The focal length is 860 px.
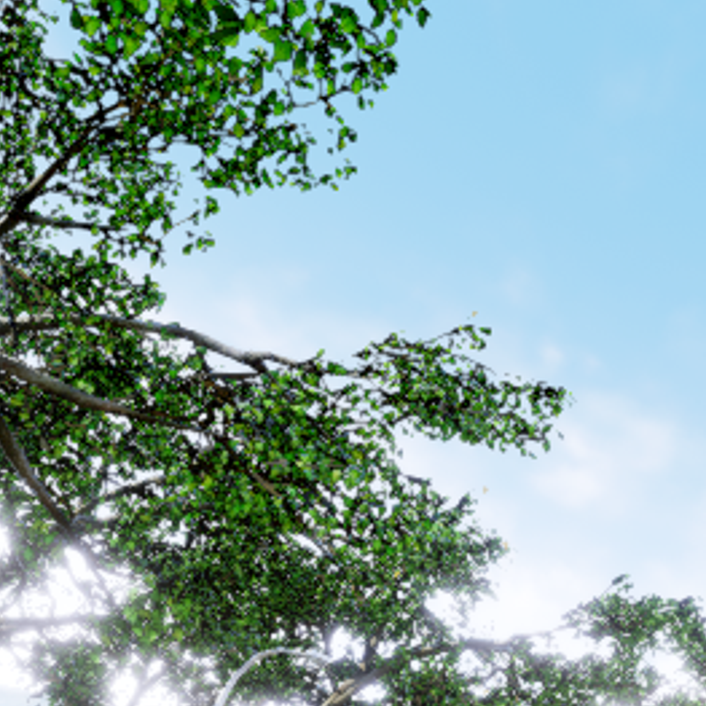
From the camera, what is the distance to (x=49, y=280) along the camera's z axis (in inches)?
697

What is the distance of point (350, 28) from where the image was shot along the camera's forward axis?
24.8 feet

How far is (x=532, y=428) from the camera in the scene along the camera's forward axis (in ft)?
44.6

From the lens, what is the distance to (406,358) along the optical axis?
600 inches

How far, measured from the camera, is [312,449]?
9576mm

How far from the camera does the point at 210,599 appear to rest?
1908 centimetres
